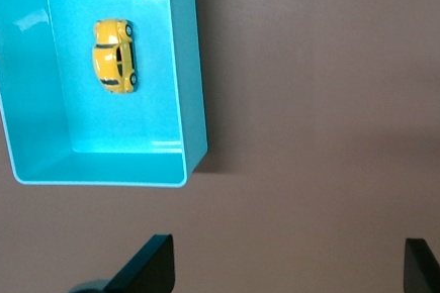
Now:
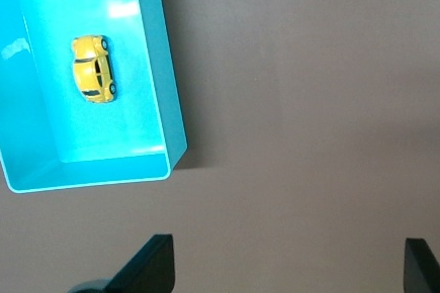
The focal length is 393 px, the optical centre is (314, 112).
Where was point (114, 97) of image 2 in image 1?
[134, 88]
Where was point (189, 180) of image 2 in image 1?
[208, 186]
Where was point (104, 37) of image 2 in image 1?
[129, 23]
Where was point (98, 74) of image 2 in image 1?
[119, 62]
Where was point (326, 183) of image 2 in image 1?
[355, 204]
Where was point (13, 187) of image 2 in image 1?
[19, 177]
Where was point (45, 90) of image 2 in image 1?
[62, 74]
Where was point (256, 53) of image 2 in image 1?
[292, 53]
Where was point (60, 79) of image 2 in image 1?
[79, 63]
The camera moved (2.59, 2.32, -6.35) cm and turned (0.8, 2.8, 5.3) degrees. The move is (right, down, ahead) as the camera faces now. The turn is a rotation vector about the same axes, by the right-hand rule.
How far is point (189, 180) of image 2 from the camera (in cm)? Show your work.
In image 1: (208, 186)
Lens distortion: small
Without the rotation = (208, 186) rotated by (-0.8, -2.8, -5.3) degrees = (195, 203)
Shift in y = 203 − 180 = 23 px
Pixels from centre = 203 − 112 = 91 px
Depth = (focal length × move down − pixels from centre × move ahead) / shift = (393 × 2.32 − 91 × (-6.35)) / 23 = (911.76 − (-577.85)) / 23 = 1489.61 / 23 = 64.8 cm
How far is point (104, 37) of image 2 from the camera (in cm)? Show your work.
In image 1: (129, 23)
Lens distortion: small
Without the rotation = (129, 23) rotated by (-0.8, -2.8, -5.3) degrees = (98, 45)
Shift in y = 45 − 37 = 8 px, too small to triangulate
Depth ≈ 61.0 cm
